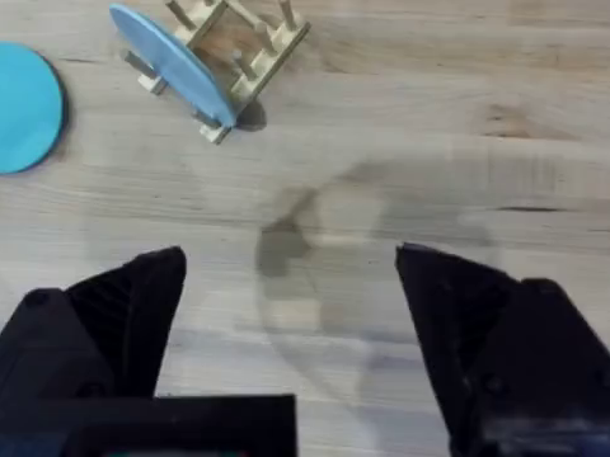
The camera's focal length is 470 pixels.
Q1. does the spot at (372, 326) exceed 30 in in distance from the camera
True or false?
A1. false

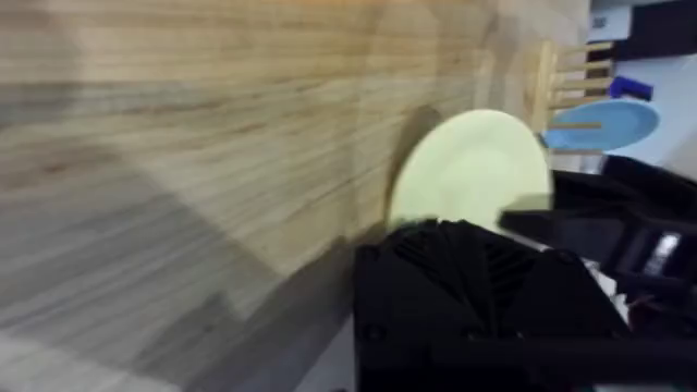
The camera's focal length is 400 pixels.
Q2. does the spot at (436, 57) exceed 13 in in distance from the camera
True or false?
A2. false

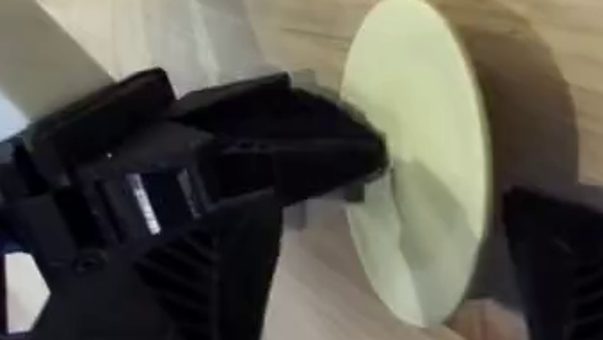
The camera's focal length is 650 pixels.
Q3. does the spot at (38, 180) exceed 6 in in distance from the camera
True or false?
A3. true

